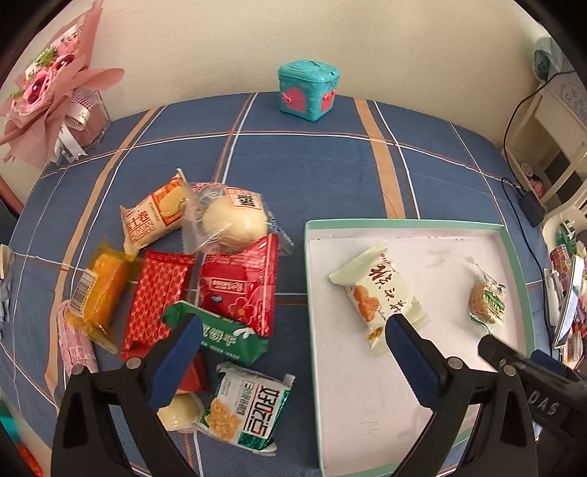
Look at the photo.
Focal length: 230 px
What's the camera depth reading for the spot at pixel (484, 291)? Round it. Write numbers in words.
eighteen centimetres
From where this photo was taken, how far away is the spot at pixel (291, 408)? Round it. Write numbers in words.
fifteen centimetres
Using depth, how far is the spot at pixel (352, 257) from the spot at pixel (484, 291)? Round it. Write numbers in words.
sixteen centimetres
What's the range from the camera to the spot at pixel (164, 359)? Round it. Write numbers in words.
seven centimetres
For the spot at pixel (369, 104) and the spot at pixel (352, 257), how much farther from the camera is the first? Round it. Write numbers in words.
fourteen centimetres
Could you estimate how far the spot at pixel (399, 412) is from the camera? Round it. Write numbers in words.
fifteen centimetres
